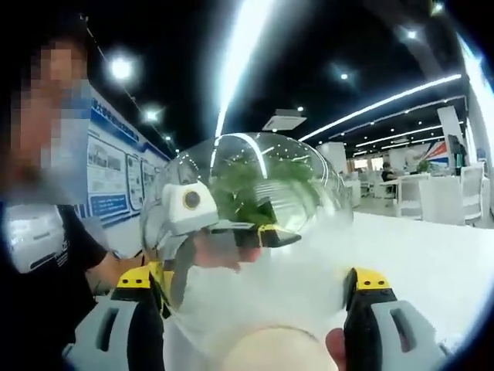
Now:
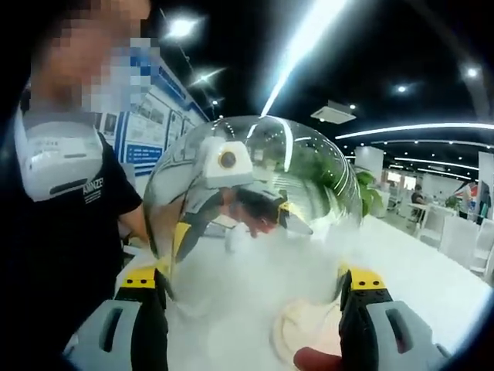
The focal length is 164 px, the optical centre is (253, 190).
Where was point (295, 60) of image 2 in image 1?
[234, 78]
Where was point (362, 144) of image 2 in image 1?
[320, 143]
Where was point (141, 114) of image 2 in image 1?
[98, 163]
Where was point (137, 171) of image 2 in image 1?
[105, 222]
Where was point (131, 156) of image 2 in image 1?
[97, 208]
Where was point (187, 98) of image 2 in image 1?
[140, 139]
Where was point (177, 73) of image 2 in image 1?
[126, 116]
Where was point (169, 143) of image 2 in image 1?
[131, 188]
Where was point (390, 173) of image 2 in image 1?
[355, 161]
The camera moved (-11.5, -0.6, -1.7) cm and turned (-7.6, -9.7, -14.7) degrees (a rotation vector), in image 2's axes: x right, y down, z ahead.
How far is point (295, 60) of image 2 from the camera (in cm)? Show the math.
In image 1: (234, 78)
Lens distortion: too large to triangulate
Estimated depth ≈ 184.6 cm
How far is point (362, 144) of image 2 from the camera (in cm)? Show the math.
In image 1: (320, 143)
Lens distortion: too large to triangulate
Estimated depth ≈ 434.6 cm
